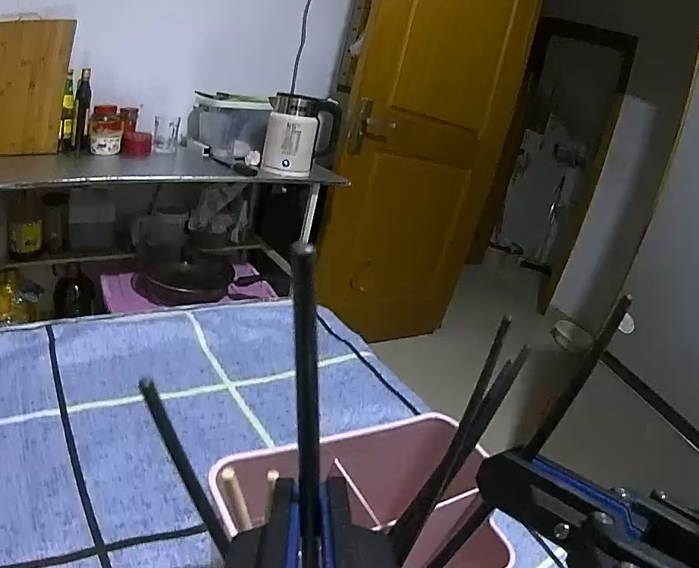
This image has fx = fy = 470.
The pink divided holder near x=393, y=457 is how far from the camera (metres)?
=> 0.25 metres
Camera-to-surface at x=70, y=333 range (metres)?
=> 0.44 metres
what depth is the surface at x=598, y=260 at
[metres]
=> 2.64 metres
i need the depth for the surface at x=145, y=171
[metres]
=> 1.11 metres
